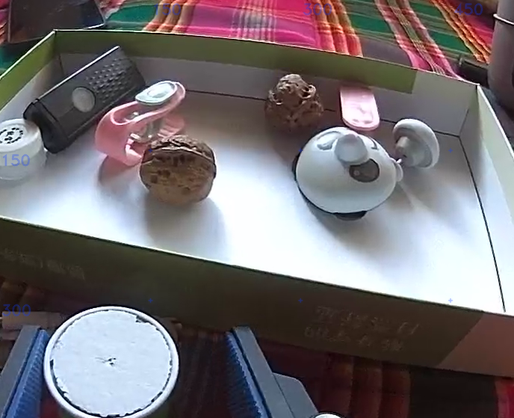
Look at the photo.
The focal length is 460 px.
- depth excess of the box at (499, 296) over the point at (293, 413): 84 millimetres.
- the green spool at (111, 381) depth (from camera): 105 millimetres.
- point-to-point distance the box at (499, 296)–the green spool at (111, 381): 153 millimetres.
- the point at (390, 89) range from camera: 234 millimetres.
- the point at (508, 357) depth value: 136 millimetres.
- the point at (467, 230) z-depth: 195 millimetres.
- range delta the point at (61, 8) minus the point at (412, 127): 117 millimetres.
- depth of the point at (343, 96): 220 millimetres.
